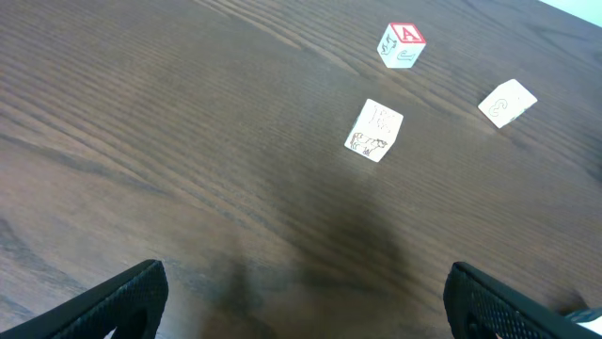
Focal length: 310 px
What's the z-distance of the spot at (569, 308) from the camera, in centimeters?
I'd say 21.4 centimetres.
How far into the scene is the spot at (144, 227), counting from the camera, in centimeters?
The depth is 17.9 centimetres.
Could you estimate how far the spot at (35, 45) is from the camera, in centimeters?
I'd say 22.6 centimetres.
what's the real distance the spot at (373, 43) to the spot at (35, 45)
(Unit: centimeters)
It comes to 29.3 centimetres.
Find the distance between the spot at (373, 43) and the camera. (Unit: centimeters)
I'd say 31.9 centimetres.
